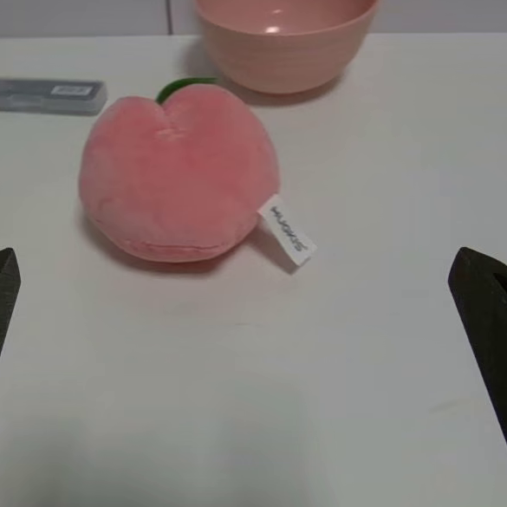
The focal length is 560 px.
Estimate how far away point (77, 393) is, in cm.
30.7
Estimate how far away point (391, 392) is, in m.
0.296
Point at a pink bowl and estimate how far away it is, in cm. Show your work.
Location: (269, 54)
Edge pixels: (203, 34), (365, 34)
Size in pixels = 365 − 203 = 162 px
Real size ≈ 12.4 cm
Depth = focal length × real size / size in pixels = 560 × 12.4 / 162 = 42.9 cm
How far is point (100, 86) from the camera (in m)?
0.485
